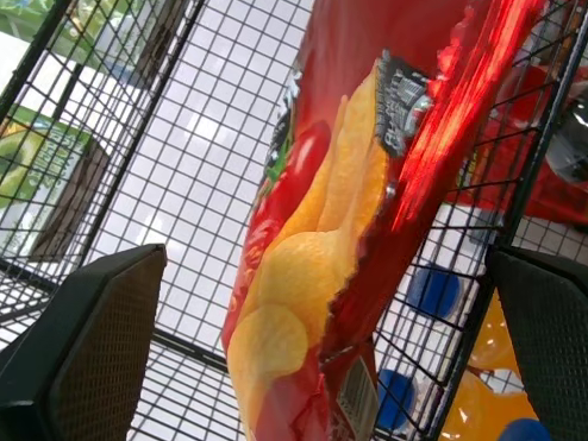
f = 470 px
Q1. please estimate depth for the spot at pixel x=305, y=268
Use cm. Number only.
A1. 9.7

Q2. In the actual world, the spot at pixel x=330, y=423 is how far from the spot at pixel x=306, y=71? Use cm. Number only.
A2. 11.7

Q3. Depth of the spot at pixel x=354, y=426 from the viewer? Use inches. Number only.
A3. 3.6

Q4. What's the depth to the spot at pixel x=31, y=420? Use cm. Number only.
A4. 5.7

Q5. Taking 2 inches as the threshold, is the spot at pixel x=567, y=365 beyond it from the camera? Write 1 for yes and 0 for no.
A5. 1

